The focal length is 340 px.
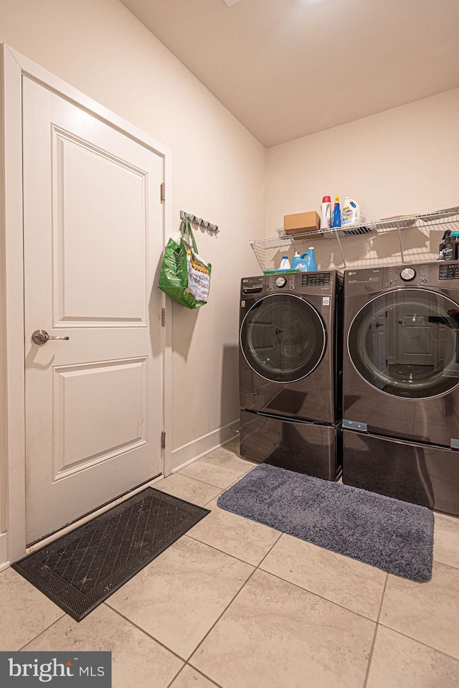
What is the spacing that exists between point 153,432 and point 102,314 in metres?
0.75

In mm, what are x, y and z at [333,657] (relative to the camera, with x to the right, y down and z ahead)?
(294, 888, 975)

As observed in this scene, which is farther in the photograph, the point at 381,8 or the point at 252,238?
the point at 252,238

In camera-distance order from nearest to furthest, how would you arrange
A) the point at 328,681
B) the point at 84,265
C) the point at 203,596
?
the point at 328,681 < the point at 203,596 < the point at 84,265

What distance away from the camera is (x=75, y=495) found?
1603 mm

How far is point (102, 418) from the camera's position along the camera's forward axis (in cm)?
173

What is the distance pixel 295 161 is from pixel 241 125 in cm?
54

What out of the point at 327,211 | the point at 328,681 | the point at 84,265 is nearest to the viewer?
the point at 328,681

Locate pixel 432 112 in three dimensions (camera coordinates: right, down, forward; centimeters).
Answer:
(142, -161, 240)

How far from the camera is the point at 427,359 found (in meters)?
1.73

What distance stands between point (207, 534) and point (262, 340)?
45.6 inches

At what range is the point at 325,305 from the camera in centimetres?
198

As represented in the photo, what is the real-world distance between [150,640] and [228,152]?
9.26ft

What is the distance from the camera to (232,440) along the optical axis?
2.73 m

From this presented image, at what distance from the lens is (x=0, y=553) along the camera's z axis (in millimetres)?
1309

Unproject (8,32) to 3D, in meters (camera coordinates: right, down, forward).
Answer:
(-0.84, -1.19, 1.31)

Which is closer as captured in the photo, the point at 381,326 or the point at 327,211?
the point at 381,326

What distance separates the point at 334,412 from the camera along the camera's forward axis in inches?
78.8

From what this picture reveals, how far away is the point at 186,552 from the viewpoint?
55.5 inches

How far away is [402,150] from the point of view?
2.50 meters

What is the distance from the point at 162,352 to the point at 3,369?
0.87m

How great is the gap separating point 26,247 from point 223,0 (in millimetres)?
1572

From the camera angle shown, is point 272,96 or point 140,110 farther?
point 272,96
